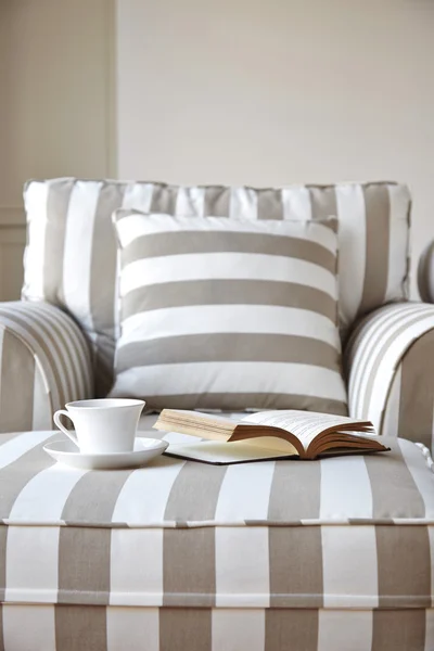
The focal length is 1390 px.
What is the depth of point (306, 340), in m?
2.26
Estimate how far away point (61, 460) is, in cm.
172.6
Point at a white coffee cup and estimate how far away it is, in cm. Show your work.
Position in the image: (102, 424)
Edge pixels: (56, 424), (138, 423)
Apparent size = sqrt((138 - 56)^2 + (424 - 423)^2) = 82 px
Real size ≈ 10.1 cm
Distance = focal length * real size / apparent size = 1390 * 10.1 / 82 = 171.2 cm
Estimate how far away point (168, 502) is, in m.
1.60
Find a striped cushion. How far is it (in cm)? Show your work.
Position in the image: (94, 246)
Edge pixels: (26, 250), (407, 230)
Apparent size = sqrt((407 - 26)^2 + (250 - 230)^2) = 382 px
Real size ≈ 68.7 cm
Distance = focal length * real size / apparent size = 1390 * 68.7 / 382 = 250.0 cm
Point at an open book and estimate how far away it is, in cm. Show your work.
Position in the image: (267, 435)
Edge pixels: (154, 426), (378, 437)
Apparent size = sqrt((378 - 154)^2 + (437 - 426)^2) = 224 px
Real size ≈ 28.9 cm
Distance = focal length * real size / apparent size = 1390 * 28.9 / 224 = 179.3 cm
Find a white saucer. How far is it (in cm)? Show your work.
Position in the image: (105, 459)
Edge pixels: (50, 456), (163, 451)
Apparent size = sqrt((163 - 50)^2 + (456 - 451)^2) = 113 px
Real size ≈ 13.9 cm
Distance = focal length * real size / apparent size = 1390 * 13.9 / 113 = 171.0 cm
